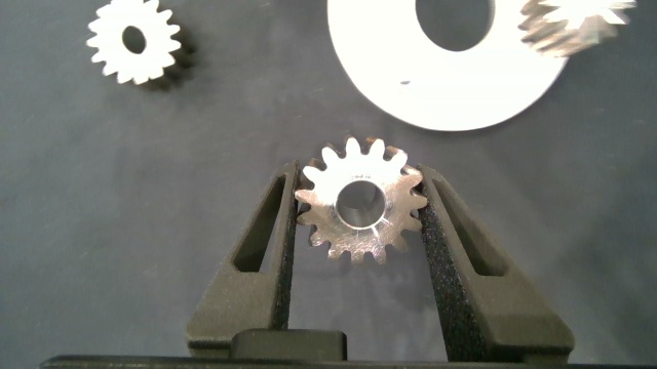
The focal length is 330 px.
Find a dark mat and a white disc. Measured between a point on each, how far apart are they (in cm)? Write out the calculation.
Dark mat: at (154, 185), depth: about 19.0 cm
White disc: at (451, 76), depth: about 18.3 cm
Difference across the image: about 17.8 cm
Depth difference = 19.0 - 18.3 = 0.7 cm
Distance = sqrt(difference across the image^2 + depth difference^2) = sqrt(17.8^2 + 0.7^2) = 17.8 cm
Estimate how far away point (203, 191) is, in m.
0.192
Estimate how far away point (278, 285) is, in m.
0.073
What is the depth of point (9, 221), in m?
0.189
